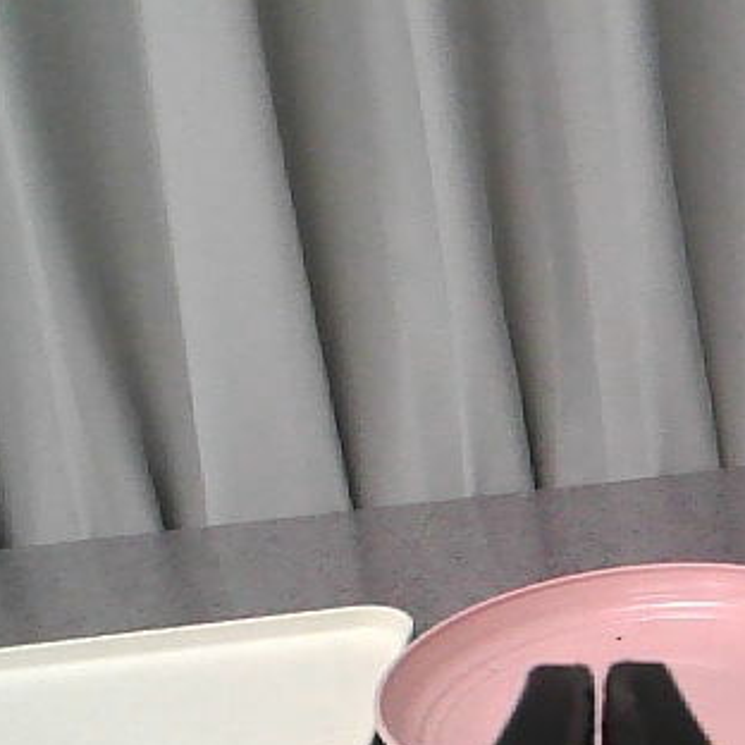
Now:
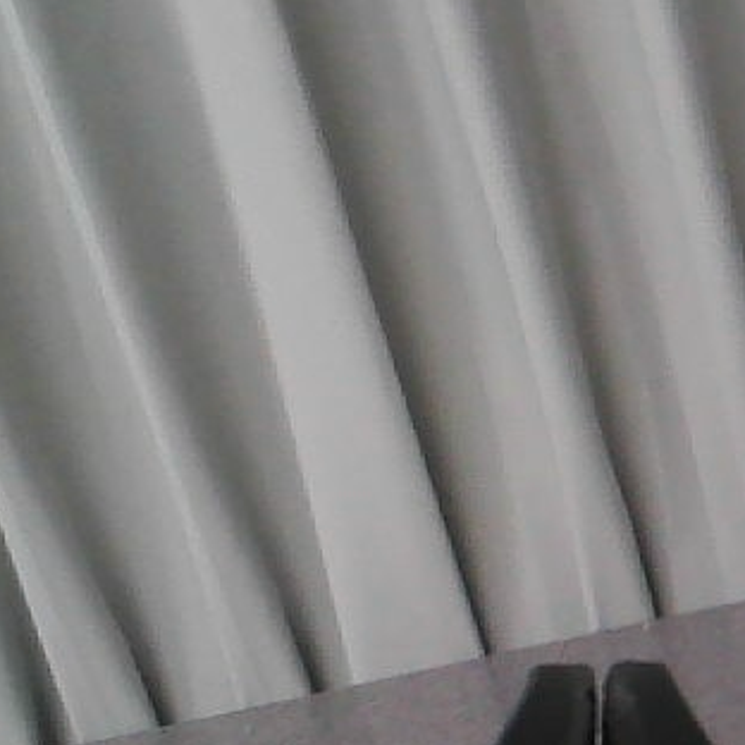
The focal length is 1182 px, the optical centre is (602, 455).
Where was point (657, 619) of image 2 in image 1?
[536, 489]
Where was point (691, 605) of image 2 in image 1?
[572, 480]
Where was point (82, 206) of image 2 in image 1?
out of view
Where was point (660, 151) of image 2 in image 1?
out of view
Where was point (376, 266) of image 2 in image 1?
[286, 80]
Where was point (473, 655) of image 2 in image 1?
[341, 508]
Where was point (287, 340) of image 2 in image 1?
[182, 143]
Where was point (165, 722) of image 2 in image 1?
[0, 548]
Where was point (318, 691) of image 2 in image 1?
[171, 526]
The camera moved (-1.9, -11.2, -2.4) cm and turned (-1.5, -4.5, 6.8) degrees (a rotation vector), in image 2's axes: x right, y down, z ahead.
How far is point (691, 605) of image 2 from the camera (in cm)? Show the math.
In image 1: (572, 480)
Lens distortion: small
With the camera's turn undone = (572, 480) rotated by (1.5, 4.5, -6.8) degrees = (666, 447)
Parallax in y = 447 - 605 = -158 px
Pixels from centre = 447 - 455 = -8 px
Depth = (focal length · move down - pixels from centre · move ahead) / parallax = (1182 · (-11.2) - (-8) · (-2.4)) / (-158) = (-13238.4 - 19.2) / (-158) = -13257.6 / (-158) = 83.9 cm
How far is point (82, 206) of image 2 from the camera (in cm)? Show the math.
In image 1: out of view, so can't triangulate
Depth by eye ≈ 76.6 cm
